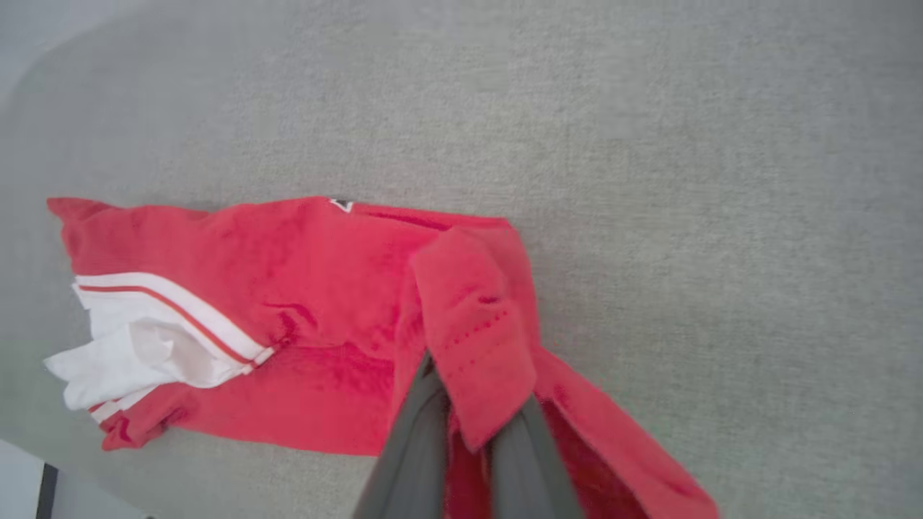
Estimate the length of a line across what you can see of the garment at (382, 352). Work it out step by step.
True size: about 13.1 cm
Edge pixels: (371, 454), (400, 209)
Size in the image = sqrt((400 - 371)^2 + (454 - 209)^2) = 247 px
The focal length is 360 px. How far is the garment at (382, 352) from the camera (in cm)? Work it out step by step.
Depth = focal length * true size / size in the image = 360 * 13.1 / 247 = 19.1 cm
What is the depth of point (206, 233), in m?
0.197
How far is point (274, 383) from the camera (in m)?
0.205
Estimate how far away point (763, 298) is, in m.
0.151
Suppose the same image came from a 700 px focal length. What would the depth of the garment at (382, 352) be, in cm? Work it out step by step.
Depth = focal length * true size / size in the image = 700 * 13.1 / 247 = 37.1 cm
